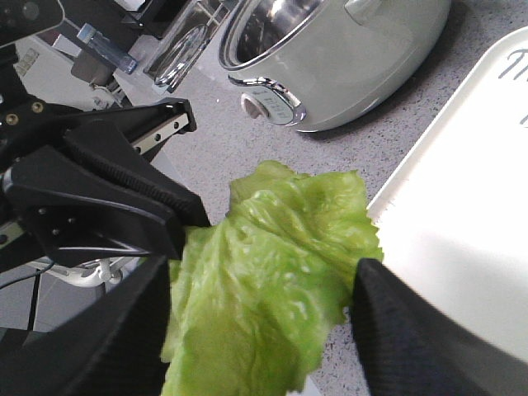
Is the pointing axis of your fingers within 2in of the white cooker? (yes/no)
no
